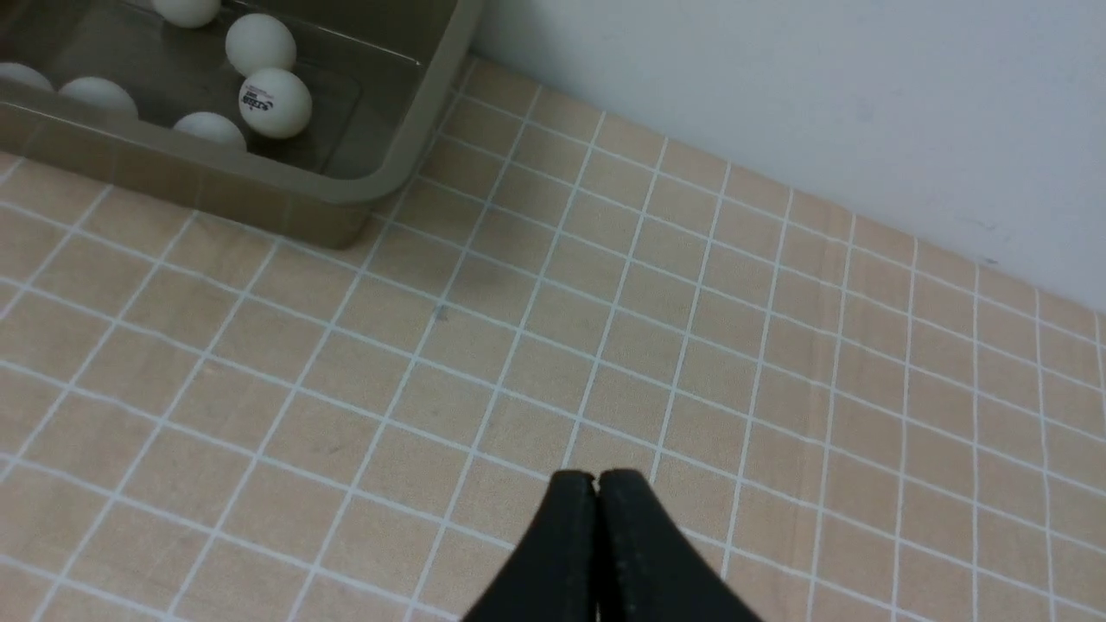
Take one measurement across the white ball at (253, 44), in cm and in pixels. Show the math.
Real size ~ 4.0 cm
Edges: (225, 48), (293, 39)
Size in pixels = sqrt((293 - 225)**2 + (48 - 39)**2) = 69 px
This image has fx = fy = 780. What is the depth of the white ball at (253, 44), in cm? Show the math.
Depth = focal length * real size / size in pixels = 780 * 4.0 / 69 = 45.2 cm
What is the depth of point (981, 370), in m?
0.515
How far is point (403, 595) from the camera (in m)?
0.362
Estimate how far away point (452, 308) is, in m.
0.444
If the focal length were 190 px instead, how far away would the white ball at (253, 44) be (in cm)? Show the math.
Depth = focal length * real size / size in pixels = 190 * 4.0 / 69 = 11.0 cm
